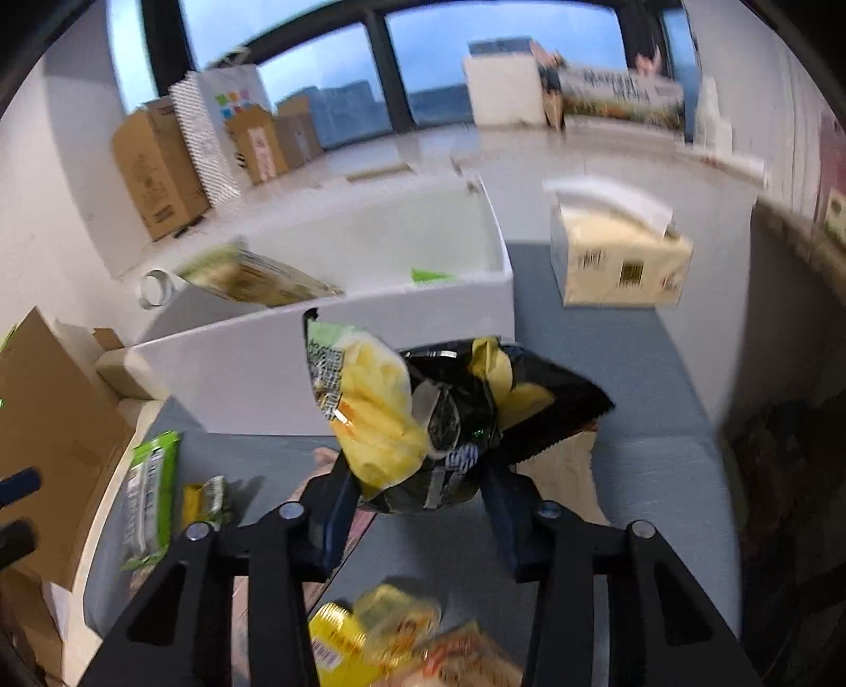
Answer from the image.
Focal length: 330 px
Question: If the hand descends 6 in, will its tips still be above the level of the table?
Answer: Nope

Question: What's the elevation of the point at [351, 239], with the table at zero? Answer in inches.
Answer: Around 2.8 in

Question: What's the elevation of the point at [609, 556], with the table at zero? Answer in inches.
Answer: Around 4.3 in

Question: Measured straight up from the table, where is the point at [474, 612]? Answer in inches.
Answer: Around 0.0 in

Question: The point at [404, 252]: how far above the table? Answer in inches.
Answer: Around 1.8 in

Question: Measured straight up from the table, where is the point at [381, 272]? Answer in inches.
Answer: Around 1.0 in

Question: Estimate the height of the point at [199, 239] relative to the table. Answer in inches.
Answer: Around 4.3 in

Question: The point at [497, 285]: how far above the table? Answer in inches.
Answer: Around 4.5 in

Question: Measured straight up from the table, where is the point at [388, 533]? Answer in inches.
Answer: Around 0.0 in

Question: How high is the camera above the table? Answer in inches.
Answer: Around 7.6 in

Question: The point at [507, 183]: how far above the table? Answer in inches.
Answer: Around 3.4 in

